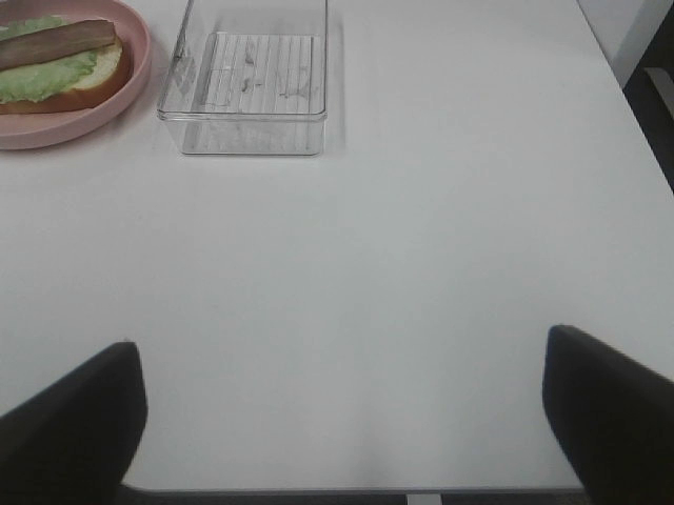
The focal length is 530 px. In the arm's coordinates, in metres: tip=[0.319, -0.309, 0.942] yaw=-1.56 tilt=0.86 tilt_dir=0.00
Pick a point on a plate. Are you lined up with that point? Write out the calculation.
Plate: pixel (22, 130)
Spot straight below the gripper: (322, 463)
Gap right in the picture: about -0.257 m
Gap up in the picture: about 0.266 m
Picture right, in the arm's axes = (cos(yaw), sin(yaw)) = (cos(-1.56), sin(-1.56)) = (0.011, -1.000)
Picture up, in the arm's axes = (-sin(yaw), cos(yaw)) = (1.000, 0.011)
Move = gap right * picture right + gap up * picture up = -0.257 * (0.011, -1.000) + 0.266 * (1.000, 0.011) = (0.263, 0.260) m
Goal = tip + move = (0.319, -0.309) + (0.263, 0.260) = (0.582, -0.049) m
Distance to move = sqrt(0.263^2 + 0.260^2) = 0.370 m
Lined up (within 0.02 m)? 0.370 >= 0.02, so no
